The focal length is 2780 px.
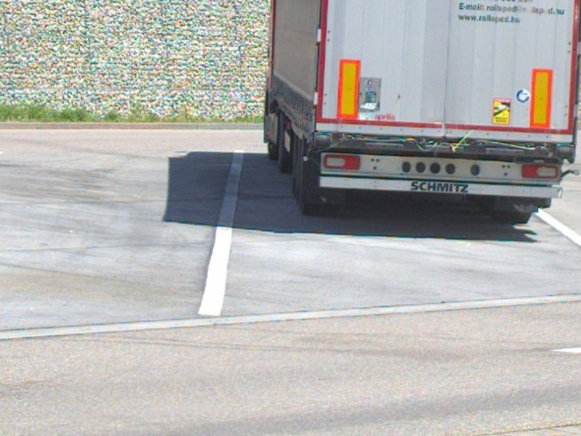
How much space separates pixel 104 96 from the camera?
173 feet

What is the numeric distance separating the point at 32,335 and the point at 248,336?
4.48 feet

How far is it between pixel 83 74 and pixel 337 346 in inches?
1421

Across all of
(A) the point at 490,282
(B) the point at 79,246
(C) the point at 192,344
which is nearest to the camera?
(C) the point at 192,344

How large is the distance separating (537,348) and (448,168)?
1028 cm

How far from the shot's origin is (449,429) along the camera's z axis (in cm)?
1244

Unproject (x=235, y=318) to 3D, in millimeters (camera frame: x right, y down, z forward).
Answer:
(-375, 686, 18985)

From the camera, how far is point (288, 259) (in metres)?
23.7

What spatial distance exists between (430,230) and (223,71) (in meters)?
27.7

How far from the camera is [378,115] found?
26.7 metres

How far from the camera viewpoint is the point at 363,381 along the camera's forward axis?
14.7m

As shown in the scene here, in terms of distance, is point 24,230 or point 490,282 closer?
point 490,282

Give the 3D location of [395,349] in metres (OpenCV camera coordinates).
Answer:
(0.63, 0.78, 16.66)

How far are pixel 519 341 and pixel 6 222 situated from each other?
32.6ft

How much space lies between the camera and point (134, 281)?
21.3 meters

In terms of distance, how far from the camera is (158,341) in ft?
56.0

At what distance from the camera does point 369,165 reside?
2694cm

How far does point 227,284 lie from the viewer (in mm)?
21329

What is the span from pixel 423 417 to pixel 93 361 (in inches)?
134

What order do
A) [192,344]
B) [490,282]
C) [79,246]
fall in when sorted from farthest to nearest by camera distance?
[79,246]
[490,282]
[192,344]

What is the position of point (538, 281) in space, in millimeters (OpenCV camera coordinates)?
(2033, 515, 22783)
